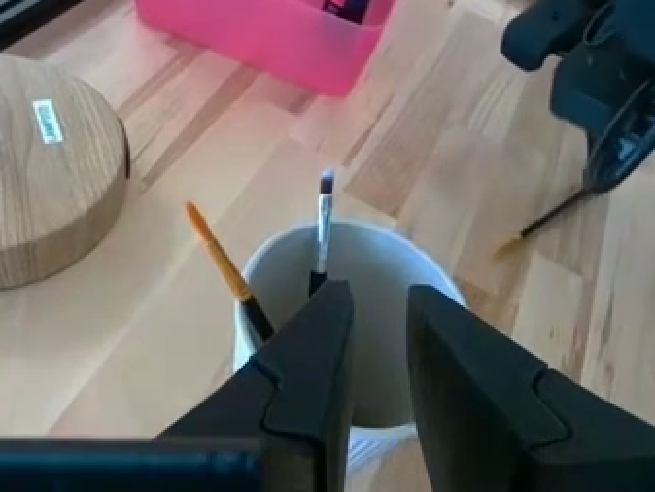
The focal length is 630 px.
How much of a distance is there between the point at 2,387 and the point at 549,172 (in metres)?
0.379

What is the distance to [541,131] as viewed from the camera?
0.496 m

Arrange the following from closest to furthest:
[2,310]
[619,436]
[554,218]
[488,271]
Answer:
[619,436], [2,310], [488,271], [554,218]

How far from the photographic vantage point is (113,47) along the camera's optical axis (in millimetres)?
428

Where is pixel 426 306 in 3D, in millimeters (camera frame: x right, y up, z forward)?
(15, -9, 94)

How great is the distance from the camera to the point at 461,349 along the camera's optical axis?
7.9cm

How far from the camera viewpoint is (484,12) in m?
0.593

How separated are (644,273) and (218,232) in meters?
0.285

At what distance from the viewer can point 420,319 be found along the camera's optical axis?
0.092 metres

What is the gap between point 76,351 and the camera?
29.4 centimetres

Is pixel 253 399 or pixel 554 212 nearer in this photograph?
pixel 253 399

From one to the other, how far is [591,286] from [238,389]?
0.380 m

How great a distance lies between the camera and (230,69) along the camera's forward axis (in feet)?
1.459

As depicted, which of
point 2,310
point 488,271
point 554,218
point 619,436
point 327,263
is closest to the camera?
point 619,436

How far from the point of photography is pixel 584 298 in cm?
39.7

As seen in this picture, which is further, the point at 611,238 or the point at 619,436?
the point at 611,238

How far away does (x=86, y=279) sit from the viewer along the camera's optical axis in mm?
318

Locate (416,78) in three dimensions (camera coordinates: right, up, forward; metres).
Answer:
(0.071, 0.133, 0.496)

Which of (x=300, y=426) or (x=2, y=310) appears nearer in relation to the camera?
(x=300, y=426)

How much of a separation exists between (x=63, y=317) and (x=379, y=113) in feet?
0.861

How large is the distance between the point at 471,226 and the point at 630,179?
0.540ft

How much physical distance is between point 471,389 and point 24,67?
35.5 cm

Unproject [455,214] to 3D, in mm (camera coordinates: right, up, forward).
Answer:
(84, 21, 413)
